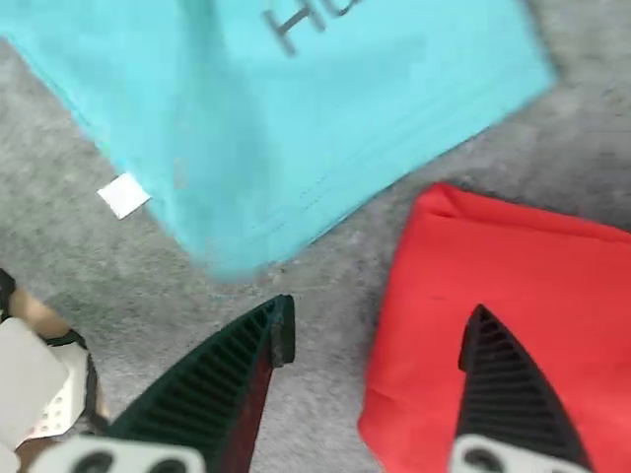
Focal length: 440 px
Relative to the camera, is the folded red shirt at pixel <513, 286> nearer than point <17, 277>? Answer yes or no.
yes
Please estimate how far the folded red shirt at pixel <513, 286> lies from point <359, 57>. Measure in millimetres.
roughly 112 millimetres
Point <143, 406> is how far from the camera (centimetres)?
Estimated at 8.4 centimetres.
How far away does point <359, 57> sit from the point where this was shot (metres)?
I'd say 0.174 metres.
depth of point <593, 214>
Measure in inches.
Depth: 7.8 inches.
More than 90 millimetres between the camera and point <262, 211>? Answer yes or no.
yes
